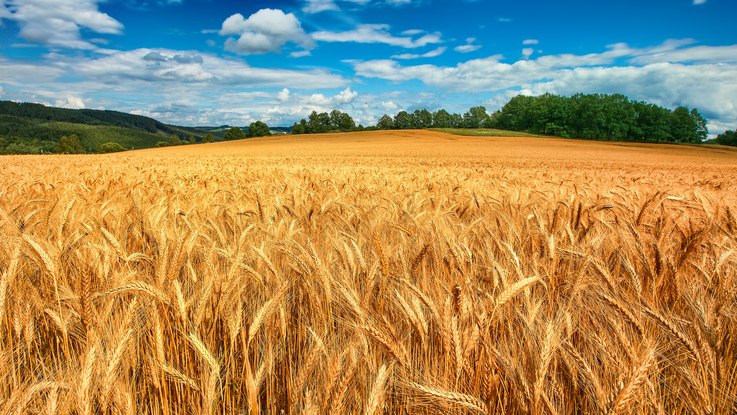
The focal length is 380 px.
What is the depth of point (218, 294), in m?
0.41
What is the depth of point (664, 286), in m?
0.41
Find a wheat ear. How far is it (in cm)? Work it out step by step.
Position in the image: (451, 396)
Edges: (410, 385), (486, 407)
Size in pixels = √((486 − 410)² + (407 − 385)²) = 79 px
Real size ≈ 8.0 cm
Distance from the camera = focal length × real size ÷ size in pixels = 380 × 8.0 ÷ 79 = 38.5 cm
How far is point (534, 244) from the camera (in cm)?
42.6
